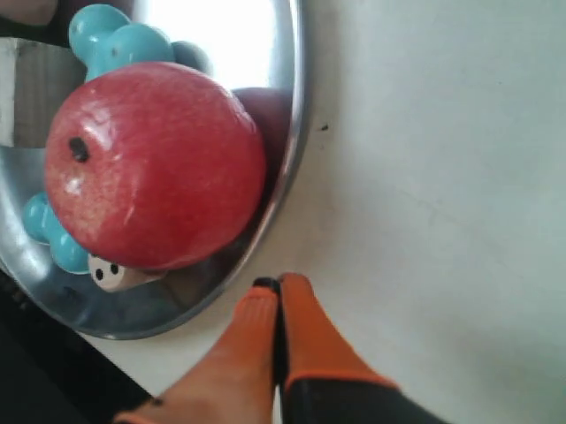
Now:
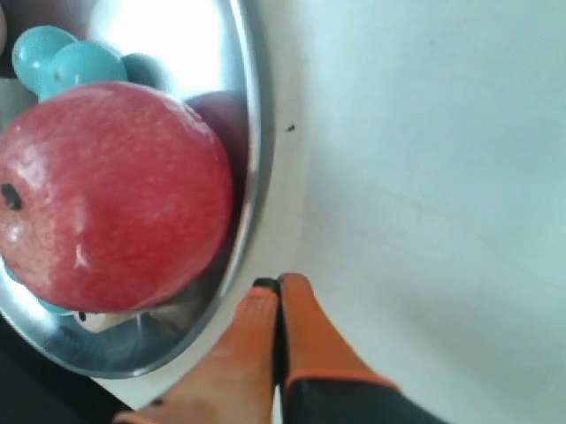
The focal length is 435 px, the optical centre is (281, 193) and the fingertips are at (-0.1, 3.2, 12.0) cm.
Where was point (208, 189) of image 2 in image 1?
[249, 169]
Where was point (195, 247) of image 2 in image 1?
[230, 220]
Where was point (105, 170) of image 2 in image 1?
[171, 138]
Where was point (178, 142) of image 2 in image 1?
[230, 124]
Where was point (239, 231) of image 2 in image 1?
[266, 213]
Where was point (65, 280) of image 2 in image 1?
[117, 230]
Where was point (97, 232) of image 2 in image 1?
[156, 191]
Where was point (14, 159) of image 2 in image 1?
[87, 117]
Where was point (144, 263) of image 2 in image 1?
[188, 225]
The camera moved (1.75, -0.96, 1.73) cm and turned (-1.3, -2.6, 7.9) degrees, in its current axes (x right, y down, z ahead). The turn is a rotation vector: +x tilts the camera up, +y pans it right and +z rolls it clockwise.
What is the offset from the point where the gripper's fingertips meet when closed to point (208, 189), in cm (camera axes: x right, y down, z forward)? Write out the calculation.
Match in image 1: (249, 169)
Lens distortion: small
With the camera's turn undone = (249, 169) rotated by (1.3, 2.6, -7.9) degrees = (265, 162)
Disparity in x = 265 - 208 = 57 px
Pixels from centre = 265 - 281 = -16 px
Depth = (focal length * move right - pixels from centre * move ahead) / disparity = (435 * 1.75 - (-16) * 1.73) / 57 = (761.25 - (-27.68)) / 57 = 788.93 / 57 = 13.8 cm
Right of the camera = (x - centre x) * depth / focal length = (208 - 281) * 13.8 / 435 = -2.3 cm
Down from the camera = (y - centre y) * depth / focal length = (189 - 193) * 13.8 / 435 = -0.1 cm
From the fingertips = (right, down, depth) - fingertips = (-2.3, -0.1, 13.8) - (-0.1, 3.2, 12.0) = (-2.2, -3.3, 1.8) cm
Would closing now pinch that exact spot? no
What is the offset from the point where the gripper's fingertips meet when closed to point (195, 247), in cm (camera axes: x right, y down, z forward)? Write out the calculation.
Match in image 1: (230, 220)
Lens distortion: small
With the camera's turn undone = (230, 220) rotated by (1.3, 2.6, -7.9) degrees = (253, 215)
Disparity in x = 253 - 195 = 58 px
Pixels from centre = 253 - 281 = -28 px
Depth = (focal length * move right - pixels from centre * move ahead) / disparity = (435 * 1.75 - (-28) * 1.73) / 58 = (761.25 - (-48.44)) / 58 = 809.69 / 58 = 14.0 cm
Right of the camera = (x - centre x) * depth / focal length = (195 - 281) * 14.0 / 435 = -2.8 cm
Down from the camera = (y - centre y) * depth / focal length = (247 - 193) * 14.0 / 435 = 1.7 cm
From the fingertips = (right, down, depth) - fingertips = (-2.8, 1.7, 14.0) - (-0.1, 3.2, 12.0) = (-2.7, -1.5, 2.0) cm
Would closing now pinch that exact spot? no
